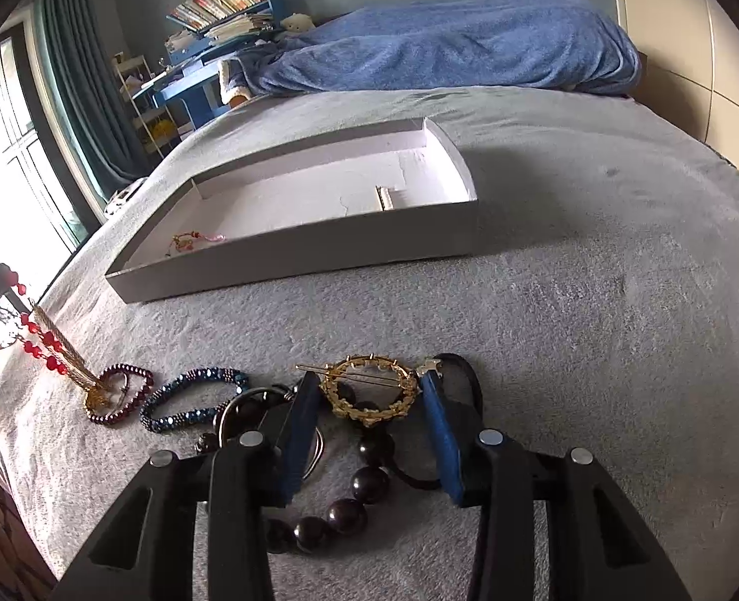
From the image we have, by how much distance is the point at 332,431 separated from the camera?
12.0cm

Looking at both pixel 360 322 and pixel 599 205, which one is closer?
pixel 360 322

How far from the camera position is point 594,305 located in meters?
0.135

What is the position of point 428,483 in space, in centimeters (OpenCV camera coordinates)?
(2.1, 6.5, 9.5)

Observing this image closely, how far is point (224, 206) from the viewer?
302 millimetres

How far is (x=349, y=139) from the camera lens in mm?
297

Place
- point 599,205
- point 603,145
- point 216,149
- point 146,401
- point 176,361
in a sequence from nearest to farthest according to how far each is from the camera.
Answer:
point 146,401, point 176,361, point 599,205, point 603,145, point 216,149

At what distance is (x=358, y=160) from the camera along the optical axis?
0.302 m

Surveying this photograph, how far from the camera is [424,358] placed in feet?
0.447

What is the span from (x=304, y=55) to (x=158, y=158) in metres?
1.546

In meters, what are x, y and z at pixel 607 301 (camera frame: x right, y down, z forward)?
(0.132, 0.000, 0.134)

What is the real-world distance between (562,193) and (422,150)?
15.0cm

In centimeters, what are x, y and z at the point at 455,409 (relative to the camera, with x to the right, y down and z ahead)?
(2.7, 3.5, 9.1)

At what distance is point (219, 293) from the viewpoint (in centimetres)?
19.8

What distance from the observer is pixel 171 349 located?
0.170 meters

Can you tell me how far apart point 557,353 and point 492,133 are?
32.7cm

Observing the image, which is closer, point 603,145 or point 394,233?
point 394,233

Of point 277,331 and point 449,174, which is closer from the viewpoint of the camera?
point 277,331

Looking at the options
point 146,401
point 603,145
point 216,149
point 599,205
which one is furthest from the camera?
point 216,149

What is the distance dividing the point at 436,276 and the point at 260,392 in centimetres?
11.0

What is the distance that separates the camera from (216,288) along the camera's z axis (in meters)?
0.200

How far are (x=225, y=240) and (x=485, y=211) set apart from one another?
0.707 ft

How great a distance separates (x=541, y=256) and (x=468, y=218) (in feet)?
0.179
